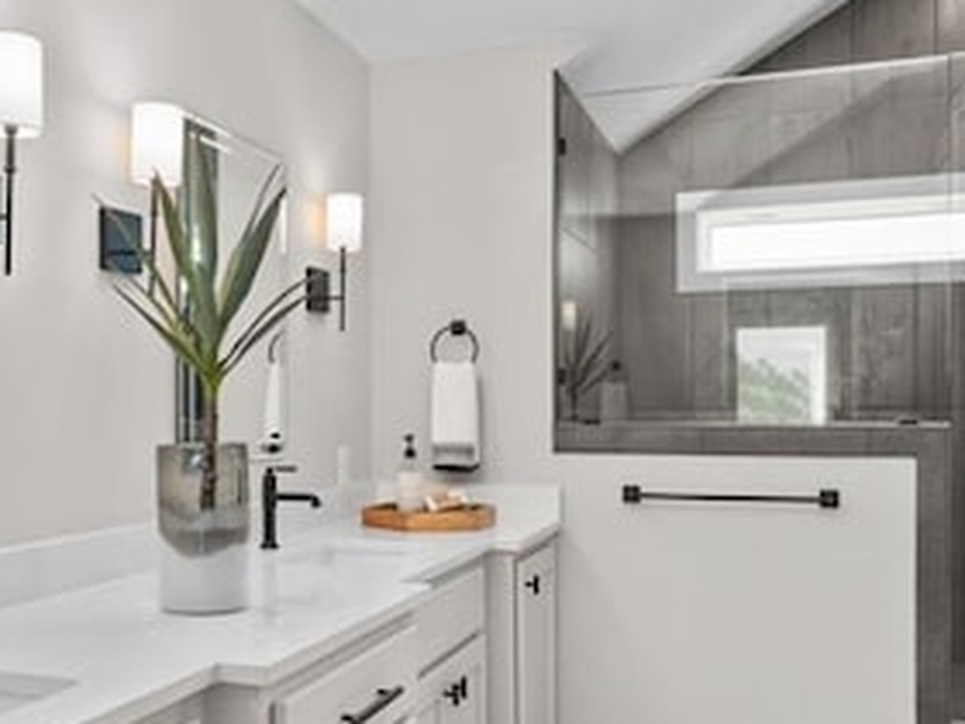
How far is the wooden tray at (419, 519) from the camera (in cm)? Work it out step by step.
Edges: (360, 517), (495, 517)
True span ≈ 36.3 cm
Span in the image = 495 - 360 = 135 px
Focal length ≈ 1110 px
Depth = focal length × true span / span in the image = 1110 × 36.3 / 135 = 298.5 cm
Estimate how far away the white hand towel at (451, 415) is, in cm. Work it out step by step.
Edges: (455, 359), (455, 469)
True span ≈ 33.6 cm
Span in the image = 469 - 359 = 110 px
Depth = focal length × true span / span in the image = 1110 × 33.6 / 110 = 339.1 cm
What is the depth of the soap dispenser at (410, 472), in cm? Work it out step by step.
Edges: (412, 432), (412, 512)
True span ≈ 22.1 cm
Span in the image = 512 - 432 = 80 px
Depth = focal length × true span / span in the image = 1110 × 22.1 / 80 = 306.6 cm
